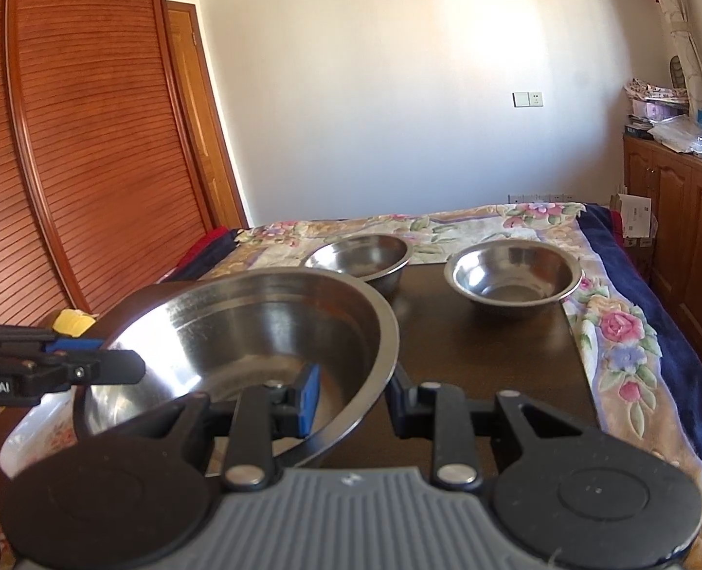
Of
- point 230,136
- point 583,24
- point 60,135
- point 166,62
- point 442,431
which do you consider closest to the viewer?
point 442,431

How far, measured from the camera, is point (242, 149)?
7.441 ft

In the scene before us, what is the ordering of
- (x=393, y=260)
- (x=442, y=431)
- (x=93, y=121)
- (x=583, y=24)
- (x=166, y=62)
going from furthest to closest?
1. (x=583, y=24)
2. (x=166, y=62)
3. (x=93, y=121)
4. (x=393, y=260)
5. (x=442, y=431)

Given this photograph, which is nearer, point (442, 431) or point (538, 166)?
point (442, 431)

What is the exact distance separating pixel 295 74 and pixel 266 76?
0.672 feet

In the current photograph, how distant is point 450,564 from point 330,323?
0.525 ft

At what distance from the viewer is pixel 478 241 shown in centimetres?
111.6

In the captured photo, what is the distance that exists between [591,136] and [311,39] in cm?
172.0

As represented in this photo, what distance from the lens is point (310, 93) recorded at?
1955 millimetres

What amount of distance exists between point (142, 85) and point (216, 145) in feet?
3.719

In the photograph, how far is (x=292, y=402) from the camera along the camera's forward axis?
9.9 centimetres

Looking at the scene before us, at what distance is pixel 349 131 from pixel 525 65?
111.1 cm

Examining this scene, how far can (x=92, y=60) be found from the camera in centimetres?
78.3

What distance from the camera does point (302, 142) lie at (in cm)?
213.4

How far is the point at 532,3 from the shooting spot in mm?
1302

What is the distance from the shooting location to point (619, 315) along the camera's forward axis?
620mm

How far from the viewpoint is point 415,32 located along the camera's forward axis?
1612mm

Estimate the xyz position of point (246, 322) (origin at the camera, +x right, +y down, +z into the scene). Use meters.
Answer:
(-0.063, 0.023, 0.212)

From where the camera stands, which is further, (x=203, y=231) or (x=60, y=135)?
(x=203, y=231)

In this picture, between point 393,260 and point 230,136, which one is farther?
point 230,136

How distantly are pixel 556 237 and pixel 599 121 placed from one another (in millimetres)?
1166

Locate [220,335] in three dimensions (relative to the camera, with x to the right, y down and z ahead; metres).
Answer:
(-0.080, 0.031, 0.209)

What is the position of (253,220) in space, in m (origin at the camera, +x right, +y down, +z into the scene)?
(-0.707, -0.467, 2.513)
